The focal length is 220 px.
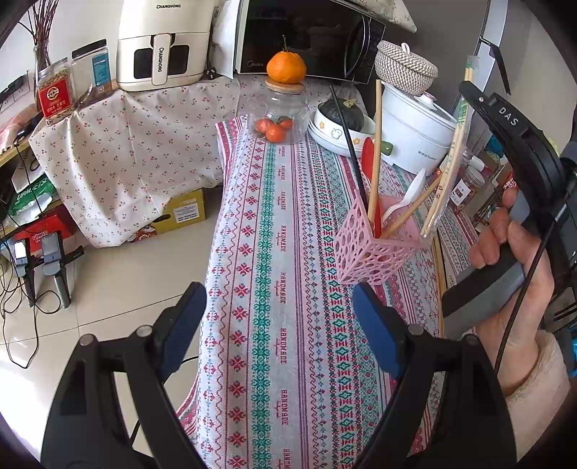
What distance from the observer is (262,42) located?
0.368 m

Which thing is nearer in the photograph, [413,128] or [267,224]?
[267,224]

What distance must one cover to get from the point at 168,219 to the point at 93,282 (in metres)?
0.322

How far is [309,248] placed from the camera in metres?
0.303

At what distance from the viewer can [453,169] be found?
169mm

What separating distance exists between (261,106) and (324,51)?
29.0cm

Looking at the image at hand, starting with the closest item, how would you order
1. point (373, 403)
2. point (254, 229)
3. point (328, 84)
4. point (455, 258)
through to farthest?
1. point (373, 403)
2. point (254, 229)
3. point (455, 258)
4. point (328, 84)

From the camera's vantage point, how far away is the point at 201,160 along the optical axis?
1.948 ft

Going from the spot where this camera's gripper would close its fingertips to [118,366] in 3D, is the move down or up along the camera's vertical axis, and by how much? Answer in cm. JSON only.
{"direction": "down", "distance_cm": 1.9}

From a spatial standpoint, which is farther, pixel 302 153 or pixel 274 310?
pixel 302 153

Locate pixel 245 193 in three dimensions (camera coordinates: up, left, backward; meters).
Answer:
(0.052, 0.052, -0.340)

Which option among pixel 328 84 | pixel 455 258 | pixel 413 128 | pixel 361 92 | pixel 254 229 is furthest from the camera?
pixel 361 92

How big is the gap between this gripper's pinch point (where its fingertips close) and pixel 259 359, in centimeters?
12.6

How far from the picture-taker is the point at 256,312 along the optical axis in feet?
0.766

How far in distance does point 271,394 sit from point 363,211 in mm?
213

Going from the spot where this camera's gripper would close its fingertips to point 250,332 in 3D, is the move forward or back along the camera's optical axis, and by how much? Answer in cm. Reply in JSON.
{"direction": "forward", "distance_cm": 8.8}

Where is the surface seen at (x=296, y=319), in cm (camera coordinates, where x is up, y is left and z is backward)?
(-10.5, -2.1, -23.6)

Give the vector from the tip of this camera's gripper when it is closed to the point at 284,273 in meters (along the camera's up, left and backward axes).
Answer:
(-0.022, -0.007, -0.141)

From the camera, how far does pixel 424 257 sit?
1.067 feet

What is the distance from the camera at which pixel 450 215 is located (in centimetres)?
42.1

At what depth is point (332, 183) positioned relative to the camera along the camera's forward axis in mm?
397

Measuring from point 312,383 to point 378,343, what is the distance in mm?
161

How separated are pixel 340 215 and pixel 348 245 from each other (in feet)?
0.326

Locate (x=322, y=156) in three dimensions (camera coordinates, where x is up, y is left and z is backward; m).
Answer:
(0.149, -0.092, -0.448)

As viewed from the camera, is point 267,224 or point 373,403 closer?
point 373,403

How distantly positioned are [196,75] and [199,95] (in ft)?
0.188

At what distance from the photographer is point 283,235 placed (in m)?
0.305
